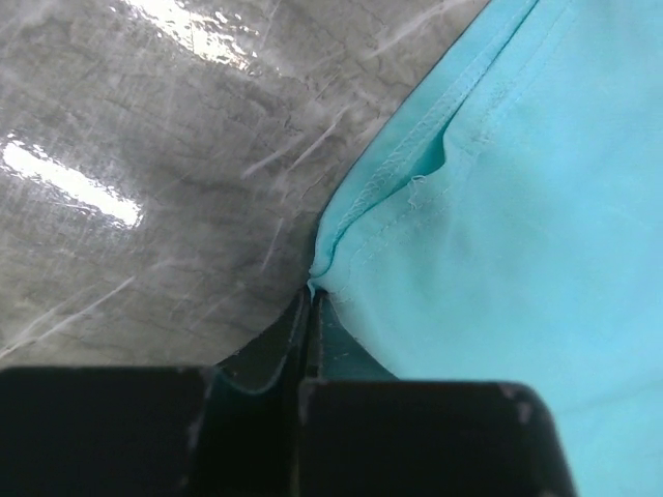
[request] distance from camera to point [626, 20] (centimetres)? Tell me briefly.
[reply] Point [626, 20] sits 15.0 cm from the camera.
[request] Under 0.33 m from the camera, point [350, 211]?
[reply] Yep
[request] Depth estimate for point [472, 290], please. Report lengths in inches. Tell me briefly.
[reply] Relative to the camera, point [472, 290] sits at a depth of 6.7 in.
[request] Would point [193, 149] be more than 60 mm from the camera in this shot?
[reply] Yep
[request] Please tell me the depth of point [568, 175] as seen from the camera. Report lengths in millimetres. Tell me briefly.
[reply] Along the camera's viewing axis, point [568, 175] is 164 mm out.
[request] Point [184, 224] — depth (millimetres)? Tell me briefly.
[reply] Measured from the camera, point [184, 224] is 130 mm away.
